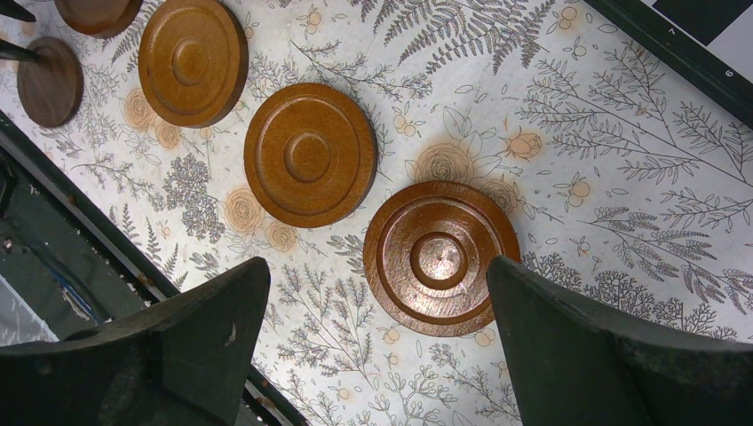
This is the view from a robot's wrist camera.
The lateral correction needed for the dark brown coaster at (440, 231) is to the right.
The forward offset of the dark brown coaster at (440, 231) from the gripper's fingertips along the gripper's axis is 8 cm.
